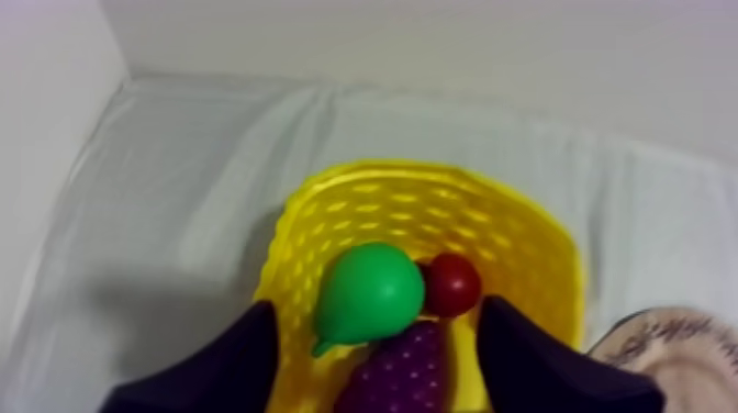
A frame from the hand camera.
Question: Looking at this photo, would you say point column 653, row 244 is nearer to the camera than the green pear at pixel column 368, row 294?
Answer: no

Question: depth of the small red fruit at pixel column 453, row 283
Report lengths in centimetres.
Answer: 31.0 centimetres

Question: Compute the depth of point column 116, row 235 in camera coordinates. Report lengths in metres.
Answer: 0.362 metres

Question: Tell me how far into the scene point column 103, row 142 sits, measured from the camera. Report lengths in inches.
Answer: 16.3 inches

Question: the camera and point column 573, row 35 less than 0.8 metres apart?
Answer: yes

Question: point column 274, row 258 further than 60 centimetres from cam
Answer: no

